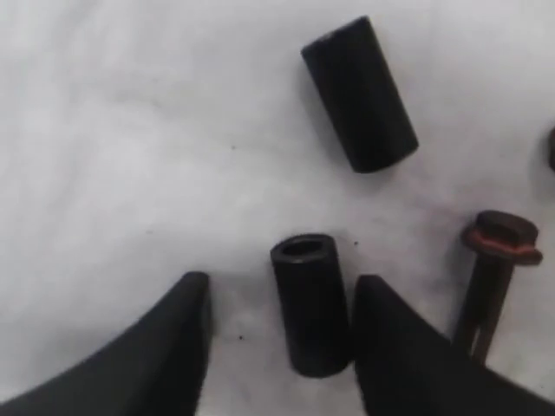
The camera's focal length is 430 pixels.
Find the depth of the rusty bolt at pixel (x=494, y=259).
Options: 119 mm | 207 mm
119 mm
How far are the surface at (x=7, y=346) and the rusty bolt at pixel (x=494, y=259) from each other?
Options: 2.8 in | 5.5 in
5.5 in
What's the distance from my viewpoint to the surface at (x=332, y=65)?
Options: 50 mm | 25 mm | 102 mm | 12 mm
102 mm
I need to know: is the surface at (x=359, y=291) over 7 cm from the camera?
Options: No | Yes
Yes
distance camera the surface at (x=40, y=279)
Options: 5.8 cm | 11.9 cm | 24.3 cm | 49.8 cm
11.9 cm
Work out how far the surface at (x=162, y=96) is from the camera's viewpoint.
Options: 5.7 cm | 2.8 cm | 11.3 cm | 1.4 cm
11.3 cm
